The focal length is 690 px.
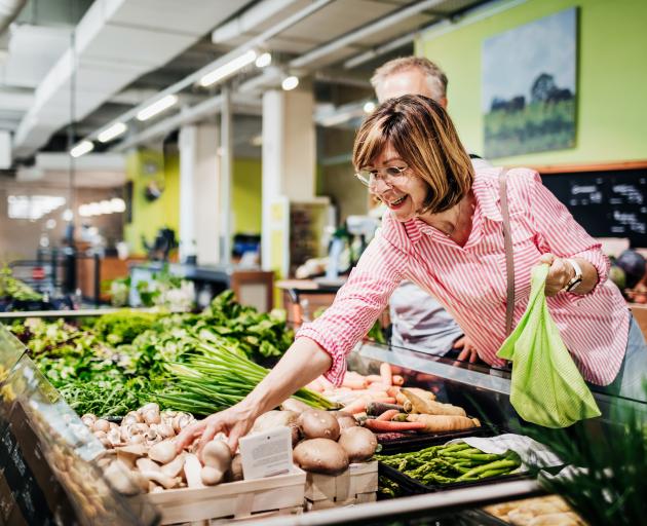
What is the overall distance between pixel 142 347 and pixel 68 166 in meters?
17.3

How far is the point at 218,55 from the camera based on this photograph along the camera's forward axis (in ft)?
37.6

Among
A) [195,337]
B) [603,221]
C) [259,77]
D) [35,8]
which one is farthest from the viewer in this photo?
[259,77]

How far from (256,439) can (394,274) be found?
31.6 inches

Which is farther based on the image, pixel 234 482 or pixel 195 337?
pixel 195 337

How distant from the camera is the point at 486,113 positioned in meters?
7.04

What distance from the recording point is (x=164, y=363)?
2574mm

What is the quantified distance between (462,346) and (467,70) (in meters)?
5.30

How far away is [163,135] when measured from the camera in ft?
55.1

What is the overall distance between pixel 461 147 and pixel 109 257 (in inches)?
523

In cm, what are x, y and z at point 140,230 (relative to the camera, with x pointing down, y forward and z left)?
(-90, 1919, 511)

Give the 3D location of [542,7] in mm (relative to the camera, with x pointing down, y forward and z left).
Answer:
(-2358, 6359, -2026)

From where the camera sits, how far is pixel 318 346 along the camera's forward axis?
177cm

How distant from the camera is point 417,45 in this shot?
8188 millimetres

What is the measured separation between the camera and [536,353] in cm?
166

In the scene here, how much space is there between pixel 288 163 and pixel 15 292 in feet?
20.4

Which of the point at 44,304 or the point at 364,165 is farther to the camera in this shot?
the point at 44,304

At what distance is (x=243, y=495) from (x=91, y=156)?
19128mm

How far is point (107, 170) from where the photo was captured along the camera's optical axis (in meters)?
19.4

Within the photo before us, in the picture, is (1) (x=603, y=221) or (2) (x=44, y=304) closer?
(2) (x=44, y=304)

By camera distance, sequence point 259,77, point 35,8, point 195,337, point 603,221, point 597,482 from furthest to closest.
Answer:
point 259,77 → point 35,8 → point 603,221 → point 195,337 → point 597,482

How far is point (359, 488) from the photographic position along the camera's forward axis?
4.96ft

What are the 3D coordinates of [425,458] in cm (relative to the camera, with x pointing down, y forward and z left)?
(50, 174, -26)
